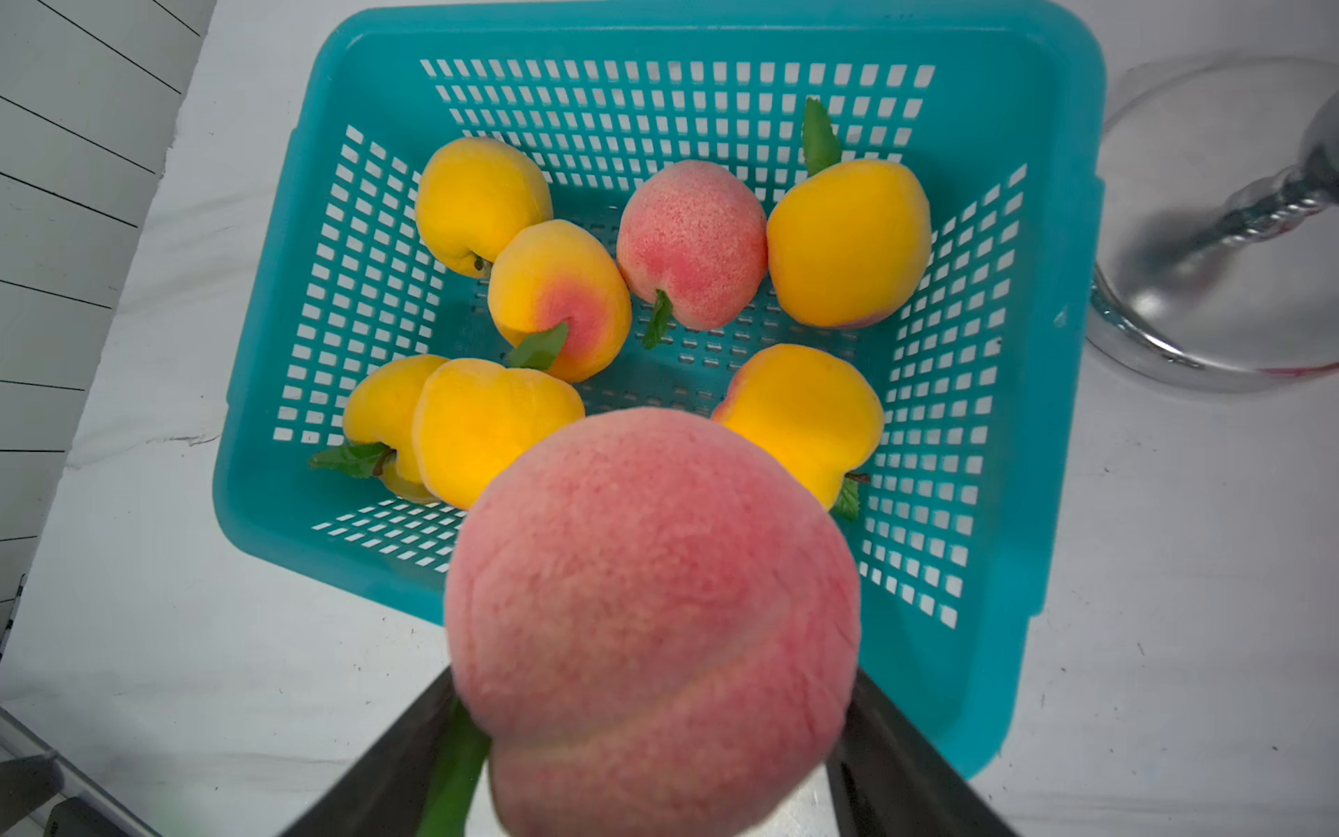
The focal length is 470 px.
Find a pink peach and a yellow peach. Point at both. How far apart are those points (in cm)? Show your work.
Pink peach: at (653, 585), depth ≈ 6.8 cm
Yellow peach: at (555, 280), depth ≈ 23.4 cm
Gap across the image ≈ 9.9 cm
Depth gap = 23.4 − 6.8 = 16.6 cm
Total distance = √(gap across the image² + depth gap²) = √(9.9² + 16.6²) = 19.3 cm
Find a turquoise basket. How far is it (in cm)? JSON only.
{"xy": [616, 88], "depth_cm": 22.9}
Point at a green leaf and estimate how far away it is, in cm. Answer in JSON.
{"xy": [820, 141], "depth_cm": 21.7}
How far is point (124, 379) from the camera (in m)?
0.41
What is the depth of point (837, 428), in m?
0.20
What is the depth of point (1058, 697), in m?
0.23
